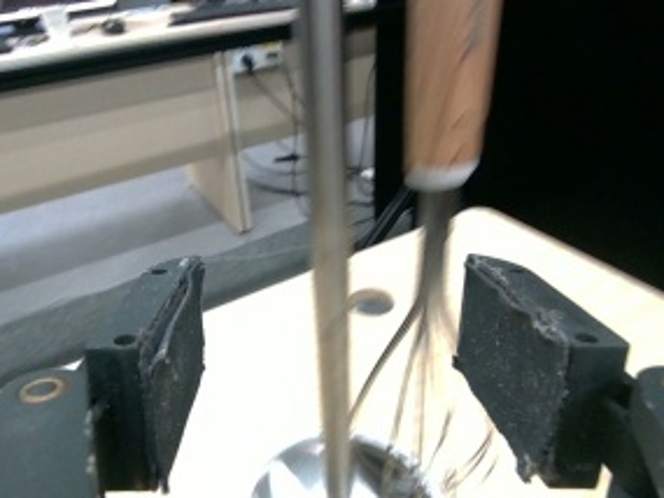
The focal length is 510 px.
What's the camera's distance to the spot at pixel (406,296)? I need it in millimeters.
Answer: about 557 millimeters
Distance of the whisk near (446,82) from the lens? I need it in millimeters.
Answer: about 132 millimeters
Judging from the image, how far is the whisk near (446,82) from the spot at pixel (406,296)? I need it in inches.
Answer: about 17.3 inches
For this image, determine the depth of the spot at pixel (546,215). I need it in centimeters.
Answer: about 135.0 centimeters
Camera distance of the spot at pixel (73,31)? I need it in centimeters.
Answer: about 137.7 centimeters
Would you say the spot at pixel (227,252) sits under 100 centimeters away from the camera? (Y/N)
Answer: N
